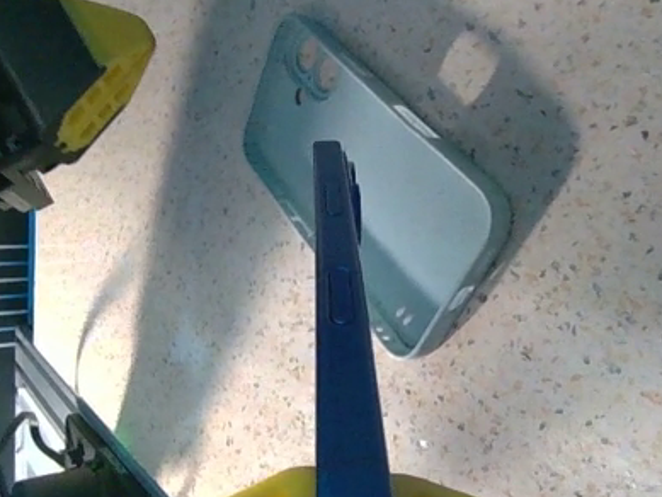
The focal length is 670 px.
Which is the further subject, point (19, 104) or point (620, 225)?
point (19, 104)

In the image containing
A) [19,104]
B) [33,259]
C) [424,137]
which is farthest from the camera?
[33,259]

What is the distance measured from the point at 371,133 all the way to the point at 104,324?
0.337 m

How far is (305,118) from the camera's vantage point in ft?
0.953

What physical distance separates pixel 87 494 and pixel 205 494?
123mm

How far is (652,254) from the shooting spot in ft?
0.571

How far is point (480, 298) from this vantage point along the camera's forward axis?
221 mm

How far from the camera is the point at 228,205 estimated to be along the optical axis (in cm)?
35.5

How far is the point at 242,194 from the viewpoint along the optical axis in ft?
1.130

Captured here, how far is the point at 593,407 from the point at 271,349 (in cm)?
17.2

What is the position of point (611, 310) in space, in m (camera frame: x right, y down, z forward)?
(0.079, 0.017, 0.184)

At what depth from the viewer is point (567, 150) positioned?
194mm

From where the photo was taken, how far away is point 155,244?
434 mm

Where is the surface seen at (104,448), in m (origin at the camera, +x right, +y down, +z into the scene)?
(-0.174, 0.155, 0.515)

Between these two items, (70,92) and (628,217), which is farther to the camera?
(70,92)

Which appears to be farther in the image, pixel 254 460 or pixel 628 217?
pixel 254 460

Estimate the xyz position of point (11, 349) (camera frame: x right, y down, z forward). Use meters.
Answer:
(-0.354, 0.112, 0.742)

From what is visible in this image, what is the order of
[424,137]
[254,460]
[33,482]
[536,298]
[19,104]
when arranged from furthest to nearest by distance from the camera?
1. [33,482]
2. [254,460]
3. [19,104]
4. [424,137]
5. [536,298]

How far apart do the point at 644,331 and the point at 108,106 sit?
0.236m

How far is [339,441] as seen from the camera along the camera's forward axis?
77 mm

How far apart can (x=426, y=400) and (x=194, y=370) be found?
19.0 cm

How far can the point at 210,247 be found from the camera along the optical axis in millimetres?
373

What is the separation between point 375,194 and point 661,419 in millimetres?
130
